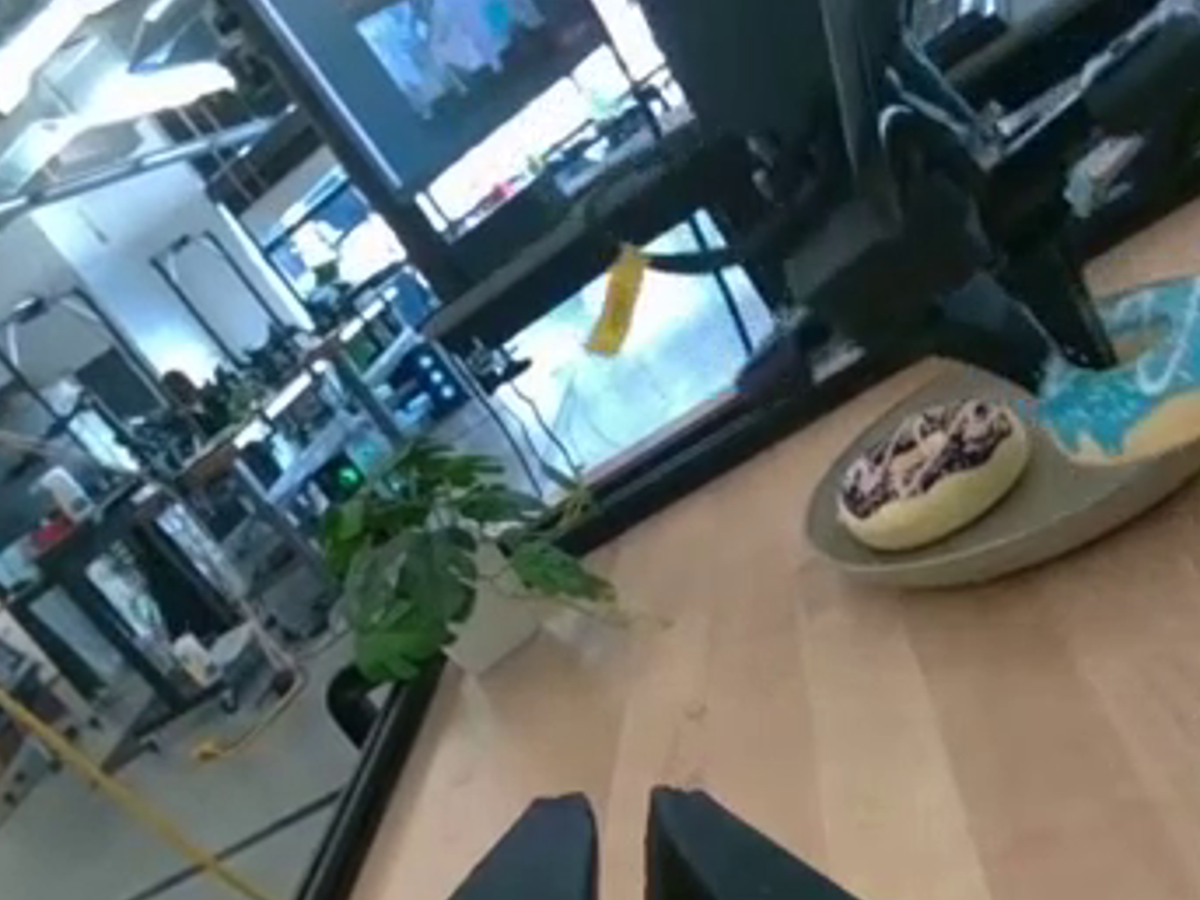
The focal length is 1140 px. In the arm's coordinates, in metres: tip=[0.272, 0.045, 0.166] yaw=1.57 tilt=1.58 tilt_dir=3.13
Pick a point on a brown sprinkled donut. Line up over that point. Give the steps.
Brown sprinkled donut: pixel (925, 467)
Spot straight below the gripper: below the picture
Offset right in the picture ~ 0.111 m
Offset up in the picture ~ 0.361 m
Picture right, in the arm's axes = (cos(yaw), sin(yaw)) = (cos(1.57), sin(1.57)) = (0.001, 1.000)
Picture up, in the arm's axes = (-sin(yaw), cos(yaw)) = (-1.000, 0.001)
Move = offset right * picture right + offset up * picture up = 0.111 * (0.001, 1.000) + 0.361 * (-1.000, 0.001) = (-0.361, 0.111) m
Goal = tip + move = (0.272, 0.045) + (-0.361, 0.111) = (-0.089, 0.156) m
Length of the move = sqrt((-0.361)**2 + 0.111**2) = 0.378 m
Already lined up (within 0.02 m)? 0.378 >= 0.02, so no
